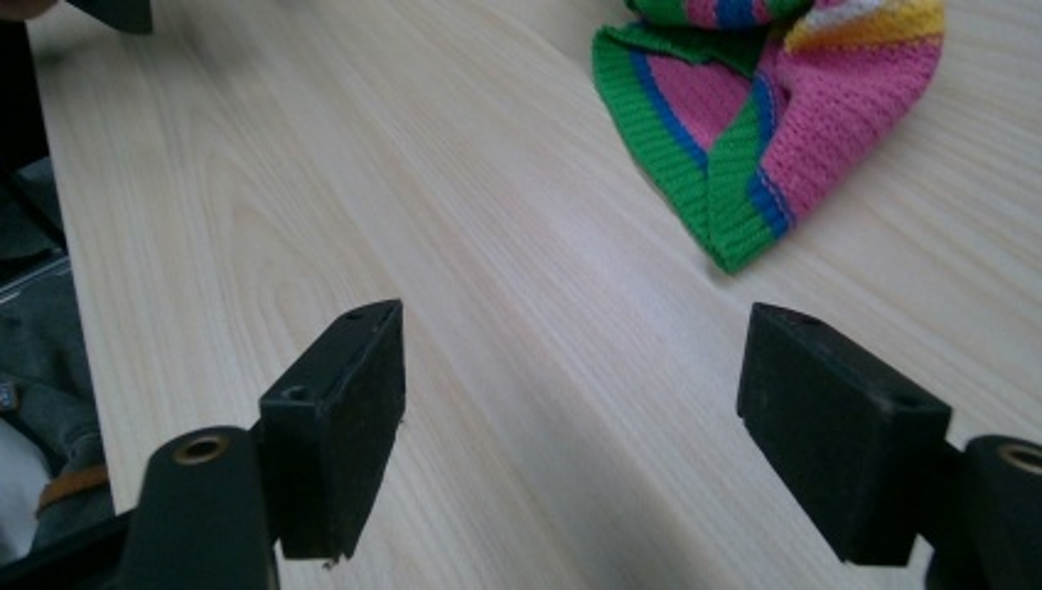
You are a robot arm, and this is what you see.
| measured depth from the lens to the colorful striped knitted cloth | 19 cm. |
